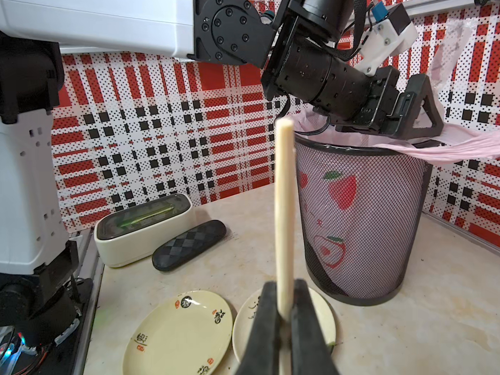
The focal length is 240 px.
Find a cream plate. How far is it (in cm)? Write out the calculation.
Pixel: (178, 345)
Edges: (131, 337), (230, 337)
Apparent size = 230 - 131 = 99 px
Actual size ≈ 15.1 cm
Depth = focal length × actual size / apparent size = 240 × 15.1 / 99 = 36.6 cm
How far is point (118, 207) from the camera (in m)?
0.673
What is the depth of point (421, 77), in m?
0.257
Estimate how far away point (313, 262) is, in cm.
43.6
